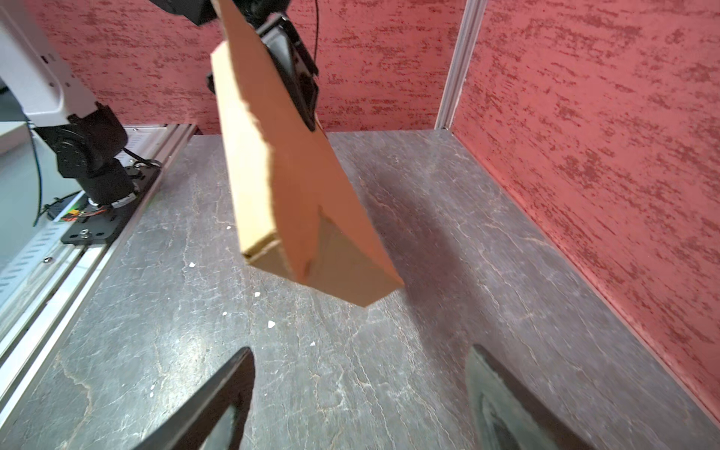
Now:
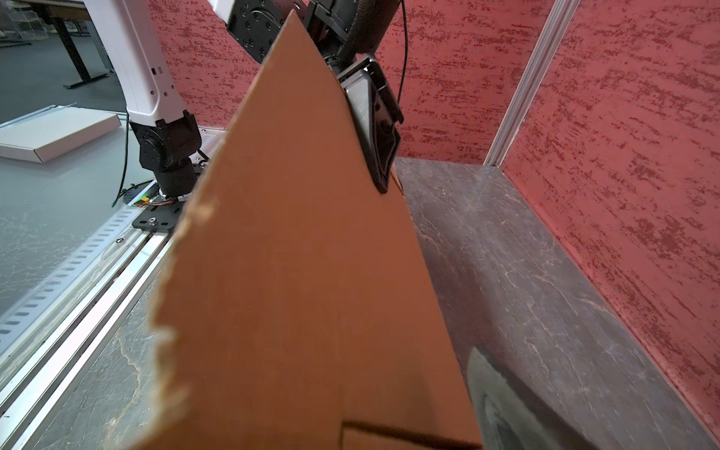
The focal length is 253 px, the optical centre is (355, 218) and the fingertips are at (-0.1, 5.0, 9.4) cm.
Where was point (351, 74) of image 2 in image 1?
[268, 30]
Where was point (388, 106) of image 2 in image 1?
[305, 60]
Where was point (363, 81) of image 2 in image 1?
[280, 38]
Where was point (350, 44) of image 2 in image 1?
[267, 3]
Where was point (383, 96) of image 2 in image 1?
[300, 52]
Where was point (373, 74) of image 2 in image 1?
[288, 31]
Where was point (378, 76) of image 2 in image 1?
[293, 33]
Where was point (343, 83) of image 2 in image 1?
[263, 39]
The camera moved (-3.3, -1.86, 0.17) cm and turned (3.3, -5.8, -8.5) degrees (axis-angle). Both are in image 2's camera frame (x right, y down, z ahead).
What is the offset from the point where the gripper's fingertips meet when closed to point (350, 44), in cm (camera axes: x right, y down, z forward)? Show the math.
Same point in image 1: (267, 3)
Lens distortion: small, but non-square pixels can throw off triangulation
Depth ≈ 24.3 cm
Right of the camera ≈ -0.5 cm
Down from the camera ≈ -15.7 cm
From the fingertips = (right, down, depth) - fingertips = (-0.5, -15.7, 24.3) - (-0.1, 5.0, 9.4) = (-0.4, -20.7, 14.9) cm
Would the fingertips close on that exact spot? no
